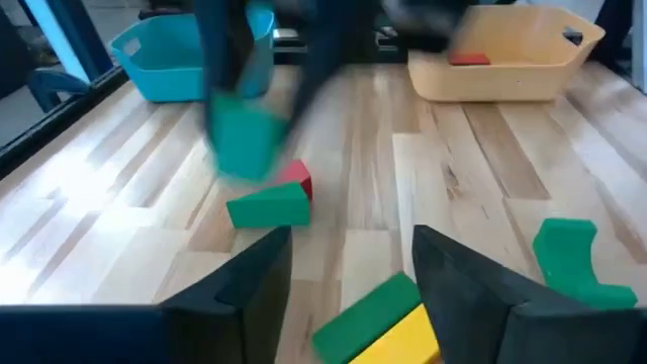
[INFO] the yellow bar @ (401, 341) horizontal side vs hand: Right.
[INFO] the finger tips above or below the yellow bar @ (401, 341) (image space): Above.
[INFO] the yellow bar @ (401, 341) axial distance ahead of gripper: 0.047 metres.
